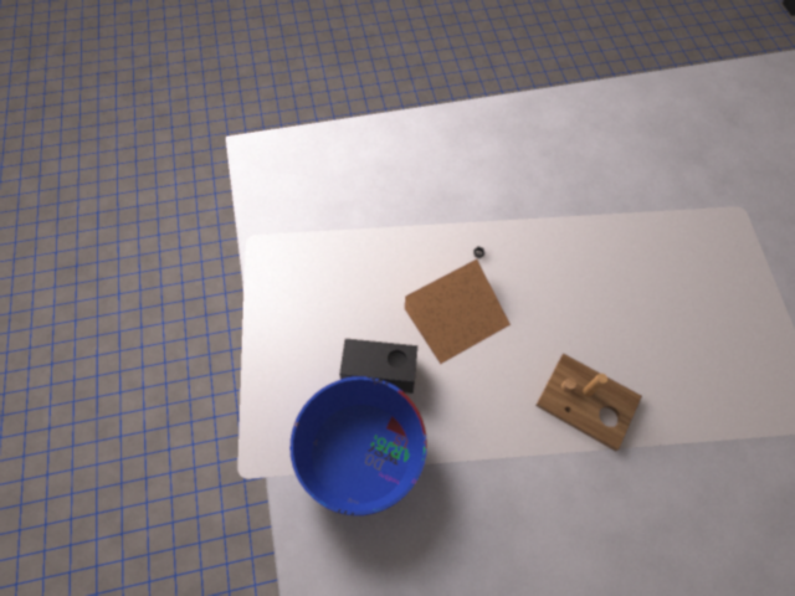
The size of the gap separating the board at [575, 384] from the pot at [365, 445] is 5.3 in.
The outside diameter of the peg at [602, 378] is 0.4 in.
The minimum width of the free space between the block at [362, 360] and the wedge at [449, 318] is 0.8 in.
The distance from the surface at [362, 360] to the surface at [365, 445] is 3.5 in.
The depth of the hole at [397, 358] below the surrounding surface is 0.3 in.
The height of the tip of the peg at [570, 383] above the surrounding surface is 0.6 in.
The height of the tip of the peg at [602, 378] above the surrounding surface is 1.9 in.
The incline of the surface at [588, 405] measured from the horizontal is 0 deg.
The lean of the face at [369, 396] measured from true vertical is 22 deg.
